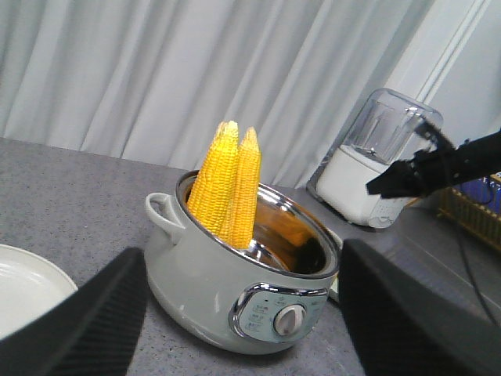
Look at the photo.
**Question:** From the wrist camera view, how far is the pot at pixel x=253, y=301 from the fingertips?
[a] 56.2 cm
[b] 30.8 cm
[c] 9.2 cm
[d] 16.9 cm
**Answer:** b

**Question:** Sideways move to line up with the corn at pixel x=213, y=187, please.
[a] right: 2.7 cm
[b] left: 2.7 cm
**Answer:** b

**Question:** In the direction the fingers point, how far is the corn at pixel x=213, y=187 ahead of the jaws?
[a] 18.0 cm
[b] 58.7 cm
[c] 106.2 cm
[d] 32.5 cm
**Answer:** d

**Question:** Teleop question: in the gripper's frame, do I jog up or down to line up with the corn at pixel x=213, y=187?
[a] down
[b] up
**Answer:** a

